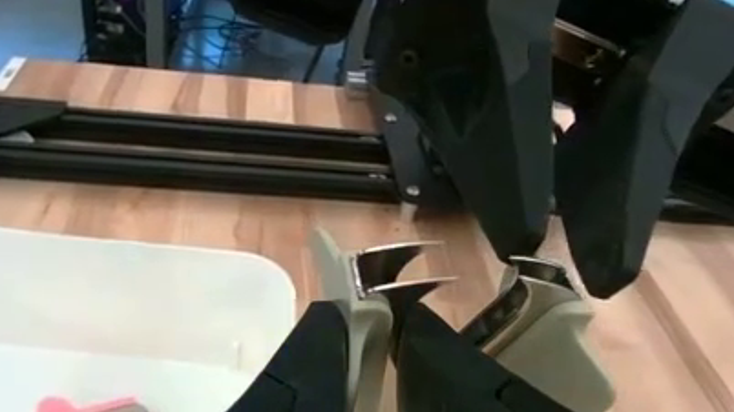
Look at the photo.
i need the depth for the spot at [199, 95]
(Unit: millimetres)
about 538 mm
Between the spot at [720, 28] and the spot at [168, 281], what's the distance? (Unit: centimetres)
about 23.2 cm
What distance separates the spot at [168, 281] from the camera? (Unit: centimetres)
about 27.3 cm
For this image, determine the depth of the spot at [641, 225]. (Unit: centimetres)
about 12.0 cm
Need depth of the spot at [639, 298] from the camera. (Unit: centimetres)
about 43.3 cm
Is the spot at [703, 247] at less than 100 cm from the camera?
yes
